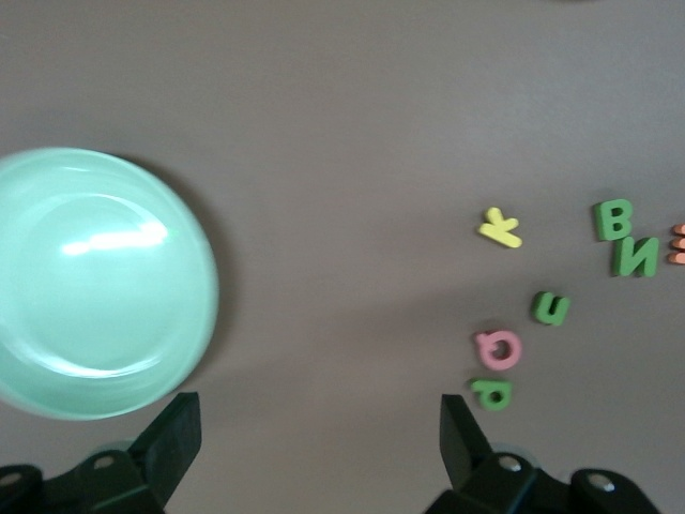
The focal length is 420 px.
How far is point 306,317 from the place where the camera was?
0.335m

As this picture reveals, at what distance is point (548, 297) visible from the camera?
1.091ft

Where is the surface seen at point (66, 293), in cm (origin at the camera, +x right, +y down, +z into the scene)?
(-21.8, 2.5, 32.1)

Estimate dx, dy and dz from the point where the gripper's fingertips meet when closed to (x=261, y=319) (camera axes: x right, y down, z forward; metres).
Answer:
(-0.057, -0.016, 0.169)

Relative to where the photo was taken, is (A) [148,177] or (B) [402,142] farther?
(B) [402,142]

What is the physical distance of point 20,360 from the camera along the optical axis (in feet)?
1.044

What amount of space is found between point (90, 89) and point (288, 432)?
1.016 ft

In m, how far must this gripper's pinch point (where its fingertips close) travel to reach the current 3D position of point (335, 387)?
0.183

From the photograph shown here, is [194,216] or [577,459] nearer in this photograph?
[194,216]

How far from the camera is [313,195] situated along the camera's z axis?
324mm

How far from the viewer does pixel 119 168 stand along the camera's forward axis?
0.294 metres

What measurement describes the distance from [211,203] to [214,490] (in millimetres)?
241

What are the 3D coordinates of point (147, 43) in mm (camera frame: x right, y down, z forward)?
(-148, -163, 307)

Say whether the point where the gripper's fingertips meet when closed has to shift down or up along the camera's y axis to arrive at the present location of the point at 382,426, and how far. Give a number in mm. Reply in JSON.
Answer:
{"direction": "down", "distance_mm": 77}

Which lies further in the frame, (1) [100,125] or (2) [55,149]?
(1) [100,125]

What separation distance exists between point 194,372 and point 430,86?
29.4cm

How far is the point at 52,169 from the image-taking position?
0.300 m

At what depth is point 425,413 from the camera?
348 mm

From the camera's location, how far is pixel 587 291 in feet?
1.116

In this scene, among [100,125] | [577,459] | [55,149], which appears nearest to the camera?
[55,149]

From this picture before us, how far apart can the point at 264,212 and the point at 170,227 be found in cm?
7.1

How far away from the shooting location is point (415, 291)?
1.101 feet

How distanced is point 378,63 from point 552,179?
165mm

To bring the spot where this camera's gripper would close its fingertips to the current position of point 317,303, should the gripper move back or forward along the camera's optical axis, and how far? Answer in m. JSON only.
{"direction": "forward", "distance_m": 0.169}

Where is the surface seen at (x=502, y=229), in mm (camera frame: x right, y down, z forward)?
(123, -25, 324)

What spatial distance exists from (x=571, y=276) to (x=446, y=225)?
11.3 cm

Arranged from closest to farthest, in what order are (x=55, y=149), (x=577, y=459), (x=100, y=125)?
1. (x=55, y=149)
2. (x=100, y=125)
3. (x=577, y=459)
